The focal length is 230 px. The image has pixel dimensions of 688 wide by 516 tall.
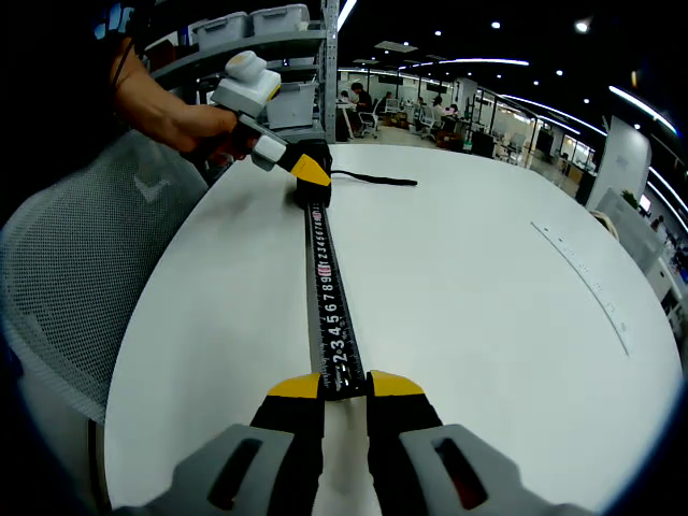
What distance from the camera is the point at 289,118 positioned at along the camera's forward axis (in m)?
1.026

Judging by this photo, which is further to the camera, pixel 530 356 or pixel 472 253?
pixel 472 253

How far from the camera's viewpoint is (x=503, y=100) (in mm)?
3613

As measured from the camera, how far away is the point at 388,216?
0.278m

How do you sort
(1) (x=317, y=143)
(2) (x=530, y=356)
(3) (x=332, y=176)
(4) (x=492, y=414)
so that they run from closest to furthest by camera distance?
1. (4) (x=492, y=414)
2. (2) (x=530, y=356)
3. (1) (x=317, y=143)
4. (3) (x=332, y=176)

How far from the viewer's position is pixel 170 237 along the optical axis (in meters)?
0.275

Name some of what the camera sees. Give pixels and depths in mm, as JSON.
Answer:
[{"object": "white counter", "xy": [462, 269], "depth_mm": 209}, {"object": "tape measure case", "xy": [314, 144], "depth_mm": 256}, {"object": "blade", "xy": [327, 282], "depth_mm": 178}]

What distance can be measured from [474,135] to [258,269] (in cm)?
520.9

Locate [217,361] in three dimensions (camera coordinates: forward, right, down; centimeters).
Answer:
(13.2, -9.3, 6.8)

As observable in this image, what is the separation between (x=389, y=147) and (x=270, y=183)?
15.12 inches

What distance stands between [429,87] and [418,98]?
2.276 feet

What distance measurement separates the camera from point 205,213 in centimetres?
29.0

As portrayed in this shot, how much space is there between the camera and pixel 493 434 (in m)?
0.093

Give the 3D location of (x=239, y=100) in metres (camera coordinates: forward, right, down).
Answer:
(0.173, -0.115, -0.175)

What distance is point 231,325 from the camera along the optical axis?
156mm

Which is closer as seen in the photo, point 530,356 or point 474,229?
point 530,356

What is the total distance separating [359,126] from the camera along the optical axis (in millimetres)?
3781

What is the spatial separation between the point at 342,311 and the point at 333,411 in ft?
0.225
